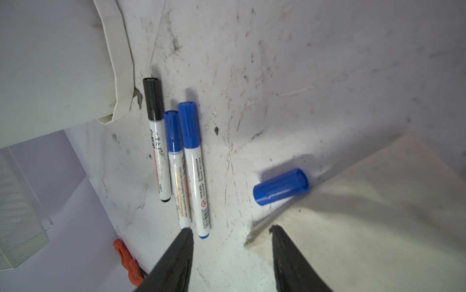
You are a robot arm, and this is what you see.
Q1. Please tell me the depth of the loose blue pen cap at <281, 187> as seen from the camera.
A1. Roughly 102mm.

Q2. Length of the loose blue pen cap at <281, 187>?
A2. That's around 37mm.

